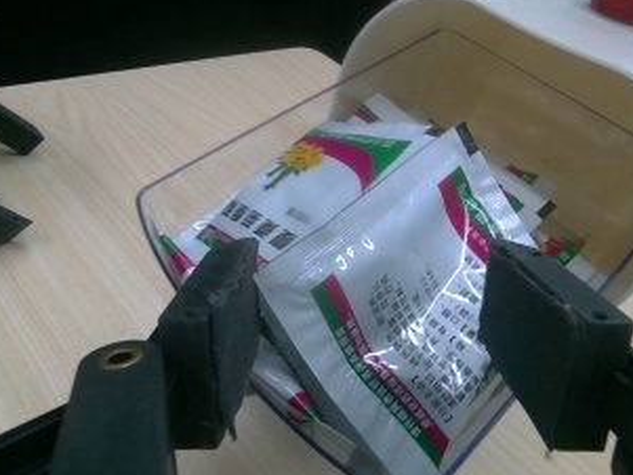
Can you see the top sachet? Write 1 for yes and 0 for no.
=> 1
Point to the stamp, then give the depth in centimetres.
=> I don't see a stamp.
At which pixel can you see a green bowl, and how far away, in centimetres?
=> I can't tell, because I don't see any green bowl.
